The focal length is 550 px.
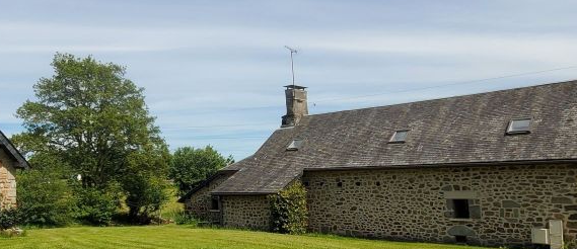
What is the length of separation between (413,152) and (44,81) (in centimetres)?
2309

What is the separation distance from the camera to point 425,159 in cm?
2019

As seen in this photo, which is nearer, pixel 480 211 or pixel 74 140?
pixel 480 211

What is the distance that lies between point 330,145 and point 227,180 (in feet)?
16.5

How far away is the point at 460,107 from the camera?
22727 mm

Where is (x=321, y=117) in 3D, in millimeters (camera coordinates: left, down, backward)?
(-1550, -306, -27331)

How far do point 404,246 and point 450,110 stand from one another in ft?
24.8

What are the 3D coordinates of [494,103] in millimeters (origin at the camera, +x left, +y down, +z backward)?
(-7550, -750, -21950)

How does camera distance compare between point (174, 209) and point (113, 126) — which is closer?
point (113, 126)

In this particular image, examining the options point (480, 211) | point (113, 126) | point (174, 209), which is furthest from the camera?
point (174, 209)

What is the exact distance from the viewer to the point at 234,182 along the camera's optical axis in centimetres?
2474

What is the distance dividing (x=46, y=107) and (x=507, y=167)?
2573cm

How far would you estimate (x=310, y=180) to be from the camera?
2322 centimetres

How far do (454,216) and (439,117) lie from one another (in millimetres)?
4558

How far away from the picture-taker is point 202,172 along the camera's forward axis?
39519 millimetres

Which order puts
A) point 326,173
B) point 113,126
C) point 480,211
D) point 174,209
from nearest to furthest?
point 480,211 < point 326,173 < point 113,126 < point 174,209

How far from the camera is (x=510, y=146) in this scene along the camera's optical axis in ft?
62.2

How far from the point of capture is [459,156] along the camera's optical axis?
19.6 m

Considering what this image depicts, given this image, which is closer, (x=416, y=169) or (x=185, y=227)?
(x=416, y=169)

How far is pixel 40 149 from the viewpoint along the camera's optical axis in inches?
1239

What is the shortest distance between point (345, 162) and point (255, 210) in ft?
14.1

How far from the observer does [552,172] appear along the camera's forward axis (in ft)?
58.4

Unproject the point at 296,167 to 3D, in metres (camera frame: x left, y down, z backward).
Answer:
(-0.30, 1.83, -23.71)
